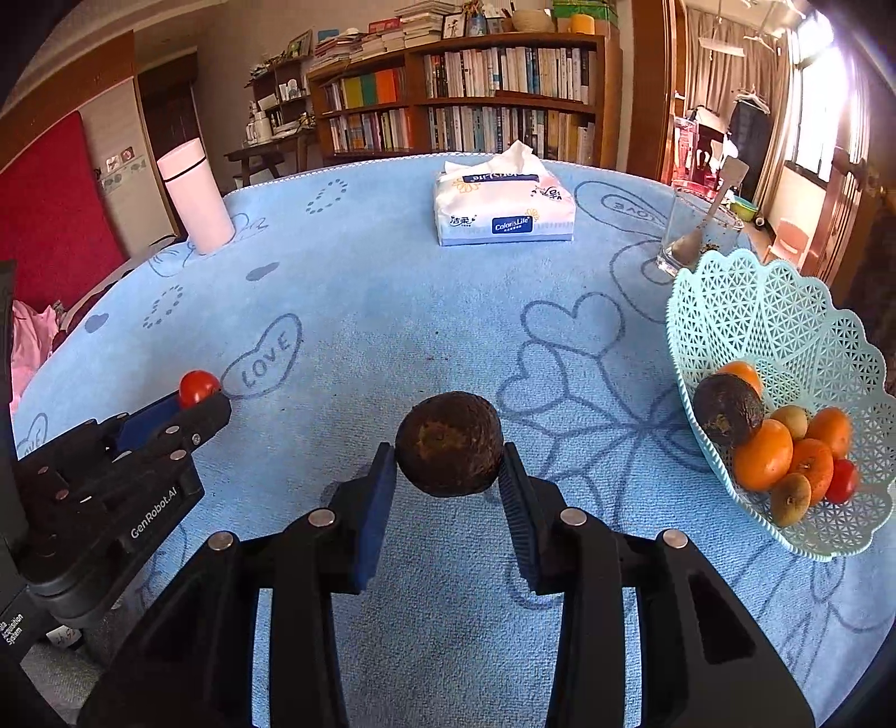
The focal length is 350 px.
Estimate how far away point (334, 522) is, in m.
0.07
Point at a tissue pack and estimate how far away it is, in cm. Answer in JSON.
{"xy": [505, 198], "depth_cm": 26.9}
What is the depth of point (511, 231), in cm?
28.5
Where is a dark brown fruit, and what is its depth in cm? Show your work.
Location: (449, 441)
Endpoints: (395, 450), (502, 438)
Size in pixels = sqrt((502 - 395)^2 + (450 - 438)^2) = 108 px
Real size ≈ 3.7 cm
Depth = focal length * real size / size in pixels = 350 * 3.7 / 108 = 12.0 cm
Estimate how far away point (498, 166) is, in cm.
29.1
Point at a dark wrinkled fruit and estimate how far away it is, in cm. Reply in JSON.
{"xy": [729, 410], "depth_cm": 12.1}
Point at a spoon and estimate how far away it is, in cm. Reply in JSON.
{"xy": [686, 248], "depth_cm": 23.1}
